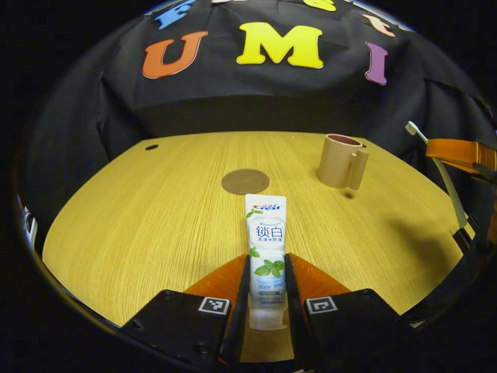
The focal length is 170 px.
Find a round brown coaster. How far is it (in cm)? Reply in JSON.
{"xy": [245, 181], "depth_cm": 31.6}
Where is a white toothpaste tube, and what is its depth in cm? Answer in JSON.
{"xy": [265, 234], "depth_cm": 13.0}
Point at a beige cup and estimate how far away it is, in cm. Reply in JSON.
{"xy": [337, 161], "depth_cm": 29.0}
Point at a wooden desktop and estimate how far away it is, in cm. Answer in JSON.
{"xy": [146, 218], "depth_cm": 20.6}
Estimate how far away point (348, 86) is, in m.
0.528
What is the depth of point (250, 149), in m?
0.458
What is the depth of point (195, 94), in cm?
48.4
